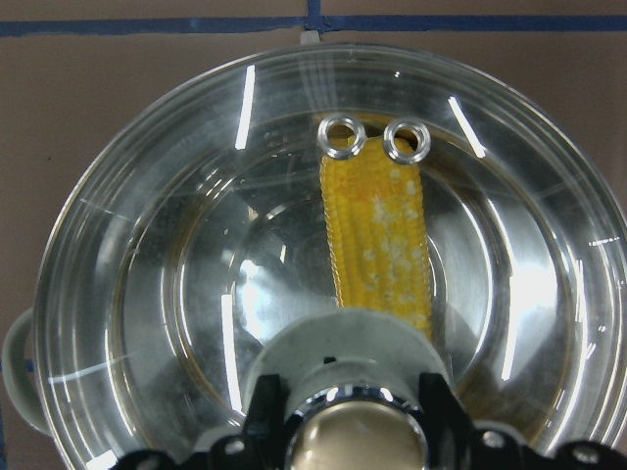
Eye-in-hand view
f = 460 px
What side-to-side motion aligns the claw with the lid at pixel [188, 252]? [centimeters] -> left: 9 cm
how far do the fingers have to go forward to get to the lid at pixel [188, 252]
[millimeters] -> 112 mm
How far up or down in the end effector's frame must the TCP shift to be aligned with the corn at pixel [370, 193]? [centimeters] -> up: 7 cm
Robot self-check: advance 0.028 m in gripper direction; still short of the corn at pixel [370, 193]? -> yep
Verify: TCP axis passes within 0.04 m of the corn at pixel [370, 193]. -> nope
